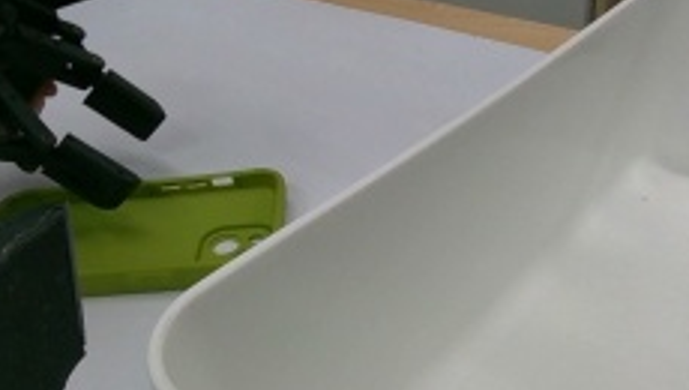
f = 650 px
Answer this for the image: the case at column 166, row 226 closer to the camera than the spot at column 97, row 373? No
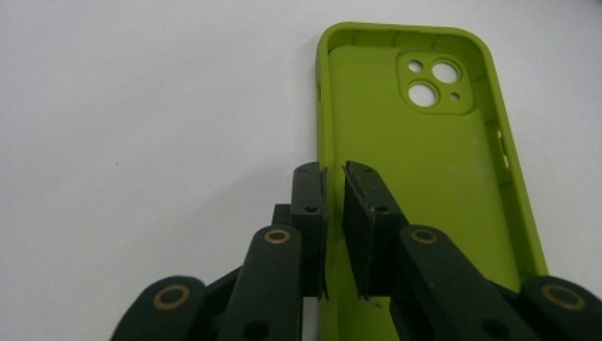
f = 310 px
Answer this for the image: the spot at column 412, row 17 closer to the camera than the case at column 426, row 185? No
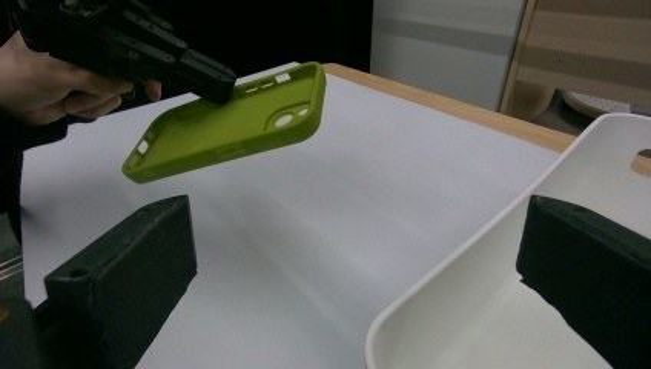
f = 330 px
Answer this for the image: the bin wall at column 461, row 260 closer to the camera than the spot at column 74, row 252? Yes
